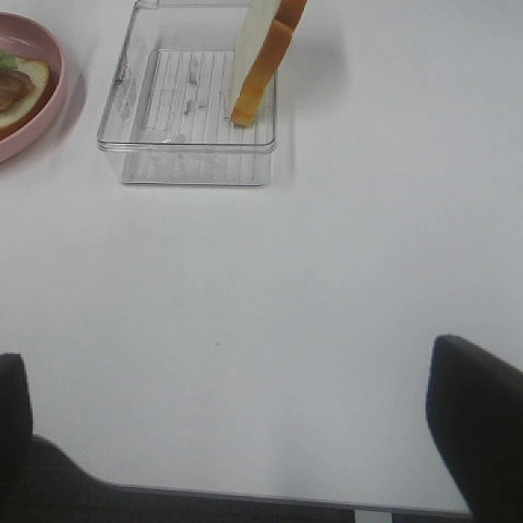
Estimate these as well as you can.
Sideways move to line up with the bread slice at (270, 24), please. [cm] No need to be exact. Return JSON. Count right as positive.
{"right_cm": 4}
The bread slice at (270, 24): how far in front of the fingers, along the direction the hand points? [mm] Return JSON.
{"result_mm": 310}
